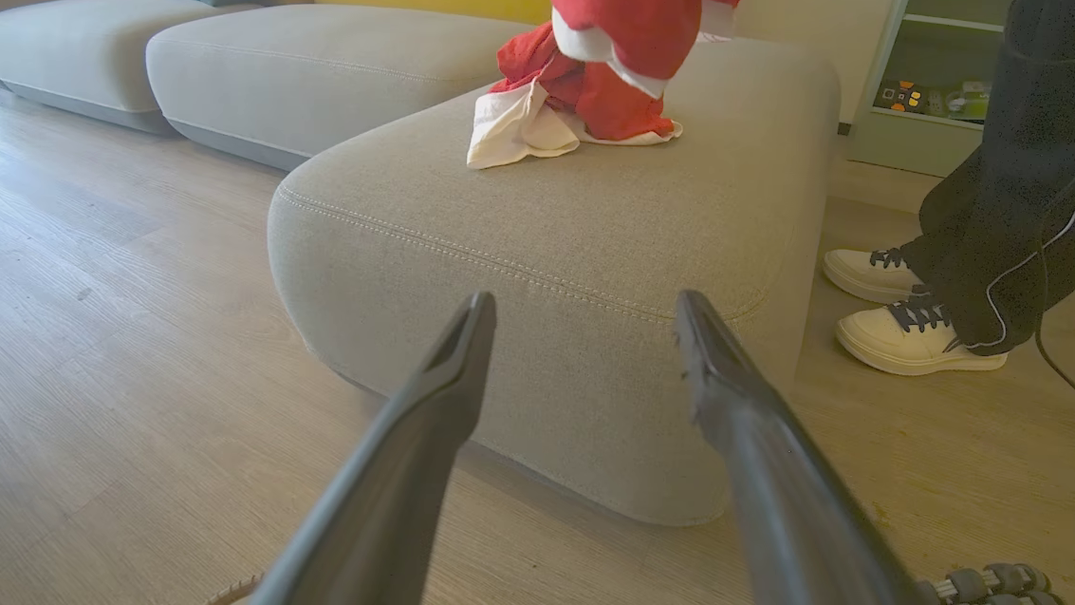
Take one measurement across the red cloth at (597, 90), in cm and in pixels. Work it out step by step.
Actual size: about 19.2 cm
Edge pixels: (500, 49), (672, 122)
Size in the image = sqrt((672 - 500)^2 + (122 - 49)^2) = 187 px
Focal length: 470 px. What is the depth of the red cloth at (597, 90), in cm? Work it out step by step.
Distance = focal length * actual size / size in the image = 470 * 19.2 / 187 = 48.3 cm
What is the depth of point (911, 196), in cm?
129.7
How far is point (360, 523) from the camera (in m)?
0.059
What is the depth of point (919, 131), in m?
1.376
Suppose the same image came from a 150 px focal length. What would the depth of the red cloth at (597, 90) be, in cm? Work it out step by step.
Distance = focal length * actual size / size in the image = 150 * 19.2 / 187 = 15.4 cm
